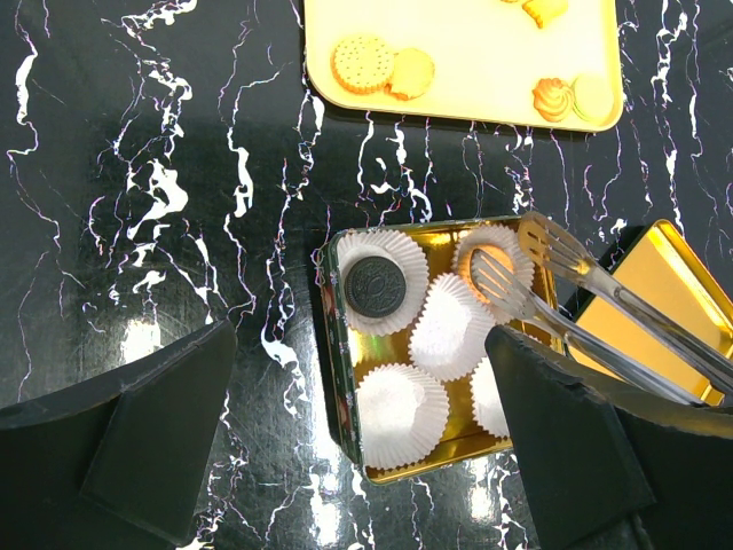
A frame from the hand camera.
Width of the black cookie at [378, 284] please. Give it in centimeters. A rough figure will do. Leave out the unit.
4

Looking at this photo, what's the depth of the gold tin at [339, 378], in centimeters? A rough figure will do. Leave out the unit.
31

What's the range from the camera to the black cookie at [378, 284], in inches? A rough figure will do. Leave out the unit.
13

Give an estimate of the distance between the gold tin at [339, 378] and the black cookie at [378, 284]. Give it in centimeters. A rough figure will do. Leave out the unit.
7

